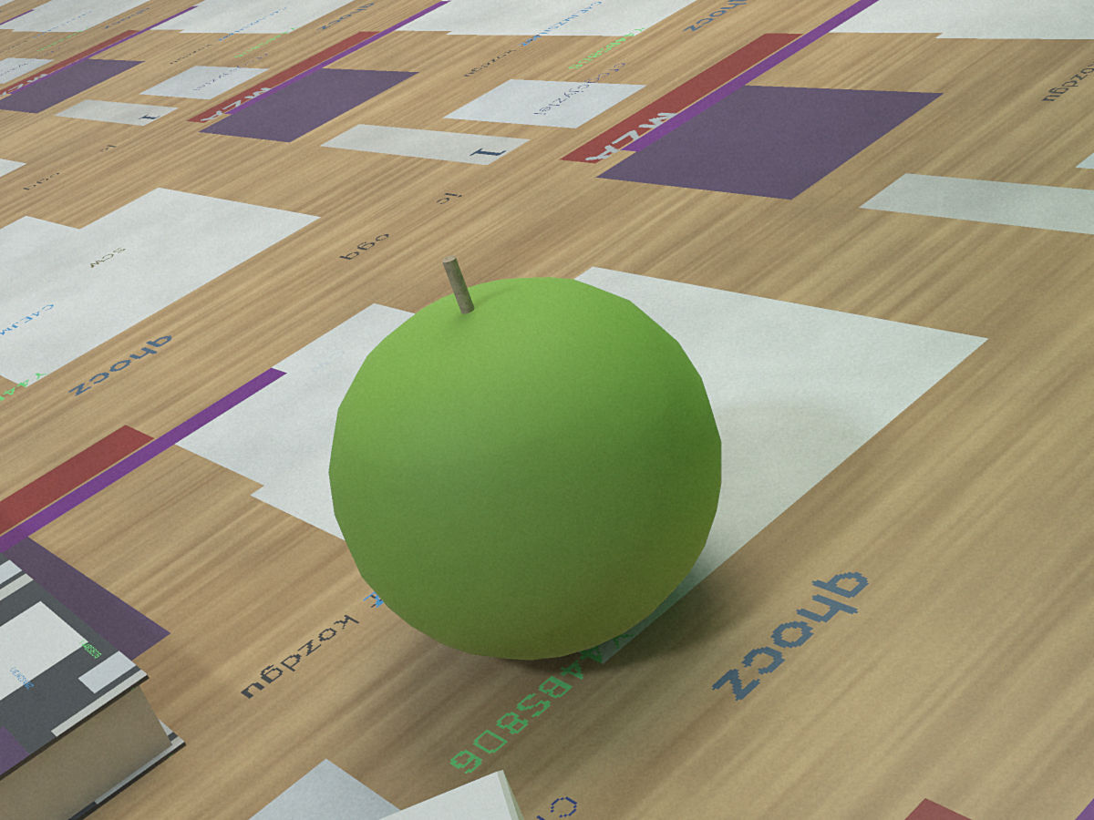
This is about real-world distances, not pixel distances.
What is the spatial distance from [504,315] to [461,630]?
5.5cm

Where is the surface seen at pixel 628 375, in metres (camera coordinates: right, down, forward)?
(0.014, -0.006, 0.256)

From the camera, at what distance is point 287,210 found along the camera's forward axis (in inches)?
22.49

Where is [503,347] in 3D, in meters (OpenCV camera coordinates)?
(-0.007, -0.010, 0.256)

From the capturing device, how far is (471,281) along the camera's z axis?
45.7cm

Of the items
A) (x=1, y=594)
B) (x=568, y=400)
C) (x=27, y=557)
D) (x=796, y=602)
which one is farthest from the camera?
(x=27, y=557)

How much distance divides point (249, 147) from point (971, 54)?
1.037 feet

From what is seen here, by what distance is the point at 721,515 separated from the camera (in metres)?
0.310

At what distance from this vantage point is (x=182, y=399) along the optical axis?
447 mm

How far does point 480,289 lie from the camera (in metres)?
0.277

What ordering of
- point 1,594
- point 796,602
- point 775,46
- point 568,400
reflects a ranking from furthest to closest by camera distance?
point 775,46, point 1,594, point 796,602, point 568,400

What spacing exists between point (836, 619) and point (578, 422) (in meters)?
0.062

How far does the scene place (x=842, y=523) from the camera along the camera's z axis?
295mm

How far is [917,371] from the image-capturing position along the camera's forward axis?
0.335 metres

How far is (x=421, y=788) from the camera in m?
0.266

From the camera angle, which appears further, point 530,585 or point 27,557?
point 27,557

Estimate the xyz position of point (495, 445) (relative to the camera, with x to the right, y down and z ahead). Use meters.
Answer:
(-0.008, 0.006, 0.248)

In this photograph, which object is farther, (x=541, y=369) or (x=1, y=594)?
(x=1, y=594)

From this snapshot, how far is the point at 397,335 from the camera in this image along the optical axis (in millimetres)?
273

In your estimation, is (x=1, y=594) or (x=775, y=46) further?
(x=775, y=46)

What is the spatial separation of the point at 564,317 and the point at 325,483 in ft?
0.430

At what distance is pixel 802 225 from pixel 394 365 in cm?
18.7

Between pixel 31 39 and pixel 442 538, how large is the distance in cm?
95.8
